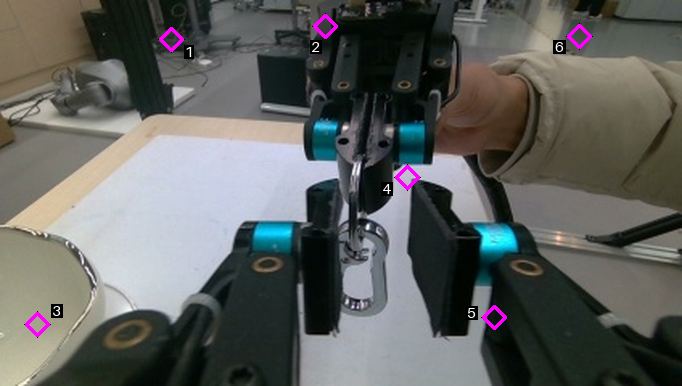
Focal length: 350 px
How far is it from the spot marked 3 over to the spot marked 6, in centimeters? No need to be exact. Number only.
430

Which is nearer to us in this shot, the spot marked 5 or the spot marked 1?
spot marked 5

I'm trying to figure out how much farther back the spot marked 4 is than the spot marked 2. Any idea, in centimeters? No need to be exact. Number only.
32

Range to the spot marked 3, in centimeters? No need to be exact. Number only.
26

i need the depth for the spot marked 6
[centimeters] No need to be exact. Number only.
334

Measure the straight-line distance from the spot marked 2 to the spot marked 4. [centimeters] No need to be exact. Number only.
34

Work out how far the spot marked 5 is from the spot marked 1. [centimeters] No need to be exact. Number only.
367

